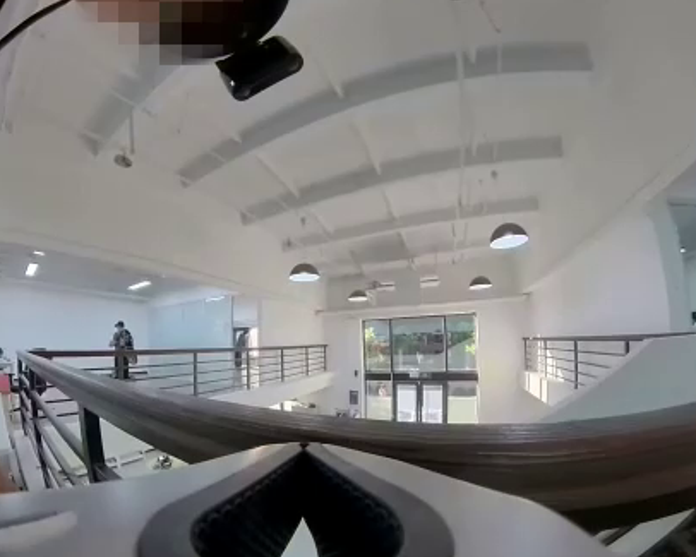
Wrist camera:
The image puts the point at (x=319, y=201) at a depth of 11 ft.
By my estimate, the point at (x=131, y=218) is 7 ft from the camera.
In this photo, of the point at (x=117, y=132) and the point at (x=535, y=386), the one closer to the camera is the point at (x=117, y=132).
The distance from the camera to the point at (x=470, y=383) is 17 ft.
